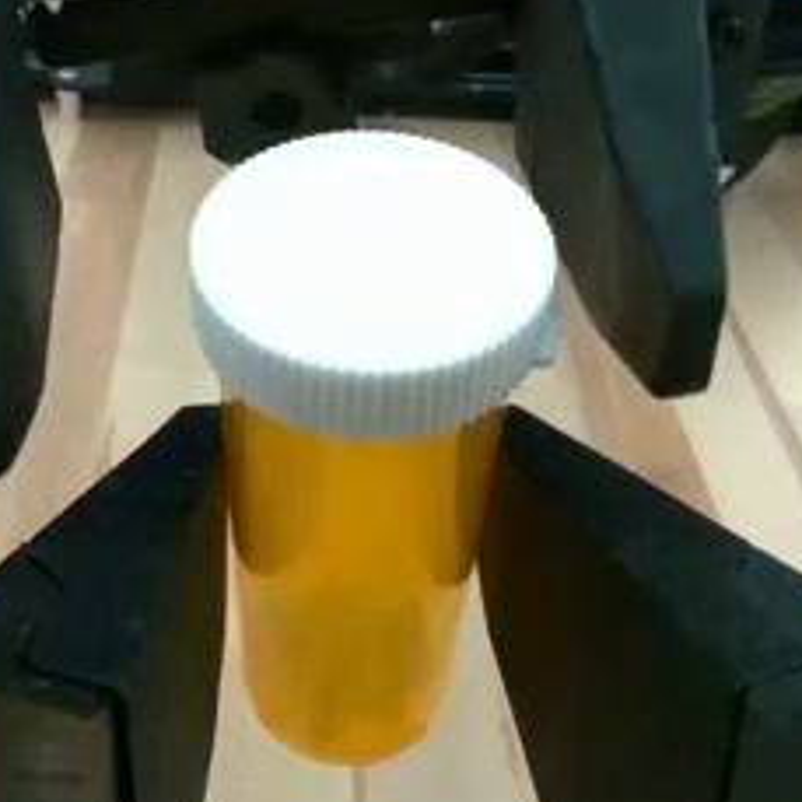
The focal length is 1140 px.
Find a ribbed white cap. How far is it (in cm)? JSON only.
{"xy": [376, 257], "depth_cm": 8.2}
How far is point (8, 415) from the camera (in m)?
0.086
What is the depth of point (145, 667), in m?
0.063
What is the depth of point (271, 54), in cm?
15.9
